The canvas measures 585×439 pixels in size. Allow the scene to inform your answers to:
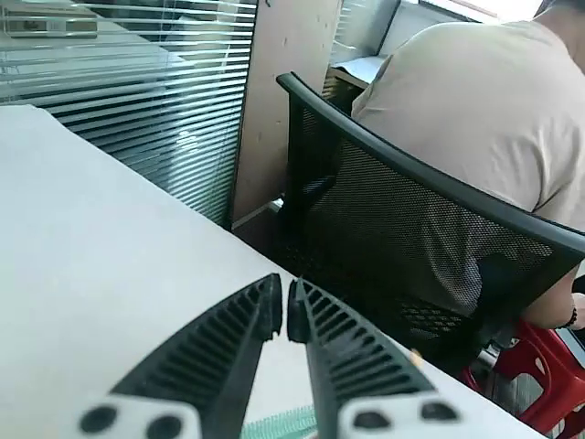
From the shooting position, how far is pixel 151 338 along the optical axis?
1.303ft

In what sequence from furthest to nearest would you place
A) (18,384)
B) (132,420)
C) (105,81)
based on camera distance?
(105,81)
(18,384)
(132,420)

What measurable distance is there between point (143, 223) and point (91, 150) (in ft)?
0.556

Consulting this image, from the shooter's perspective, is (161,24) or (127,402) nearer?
(127,402)

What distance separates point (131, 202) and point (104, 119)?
404 mm

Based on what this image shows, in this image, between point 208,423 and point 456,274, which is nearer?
point 208,423

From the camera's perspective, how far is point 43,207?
1.584ft

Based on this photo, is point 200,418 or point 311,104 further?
point 311,104

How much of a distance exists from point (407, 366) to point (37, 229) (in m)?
0.481

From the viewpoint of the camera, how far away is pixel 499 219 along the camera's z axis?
1.599 feet

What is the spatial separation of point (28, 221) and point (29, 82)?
375 millimetres

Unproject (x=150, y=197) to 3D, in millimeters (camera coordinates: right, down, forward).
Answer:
(-203, -31, 555)

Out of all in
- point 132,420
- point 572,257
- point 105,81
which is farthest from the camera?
point 105,81

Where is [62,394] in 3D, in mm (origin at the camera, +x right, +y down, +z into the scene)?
(-194, 142, 336)

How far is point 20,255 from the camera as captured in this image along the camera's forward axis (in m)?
0.423

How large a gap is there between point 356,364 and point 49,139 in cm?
63.1

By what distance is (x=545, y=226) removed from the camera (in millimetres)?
479

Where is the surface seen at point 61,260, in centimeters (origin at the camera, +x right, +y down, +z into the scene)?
(-25.2, 4.2, 43.4)

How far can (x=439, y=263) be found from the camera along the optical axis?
1.990 ft

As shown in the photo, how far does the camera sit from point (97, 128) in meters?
0.840

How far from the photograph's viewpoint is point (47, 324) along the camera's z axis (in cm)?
37.7

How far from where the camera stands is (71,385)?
0.343 meters

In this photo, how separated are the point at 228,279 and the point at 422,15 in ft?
5.994
